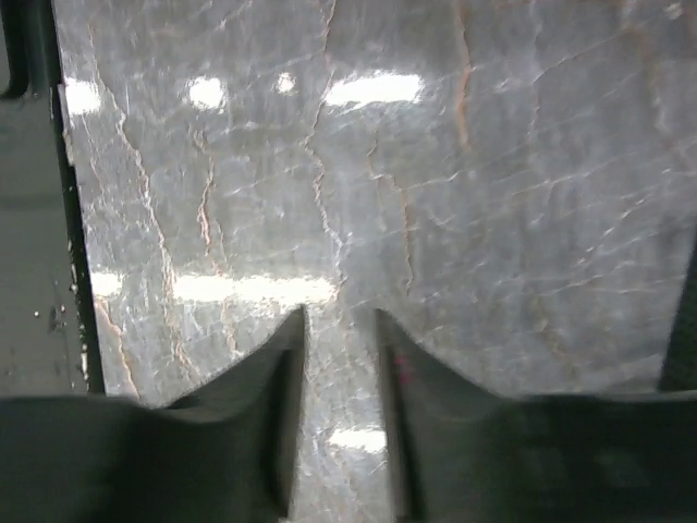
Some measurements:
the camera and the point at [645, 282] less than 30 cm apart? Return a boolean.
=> true
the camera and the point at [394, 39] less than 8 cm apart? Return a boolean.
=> false
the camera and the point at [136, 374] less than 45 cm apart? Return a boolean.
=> true
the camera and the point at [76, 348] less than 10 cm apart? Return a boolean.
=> false
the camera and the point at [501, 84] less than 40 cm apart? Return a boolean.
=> true
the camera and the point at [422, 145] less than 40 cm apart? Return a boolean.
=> true
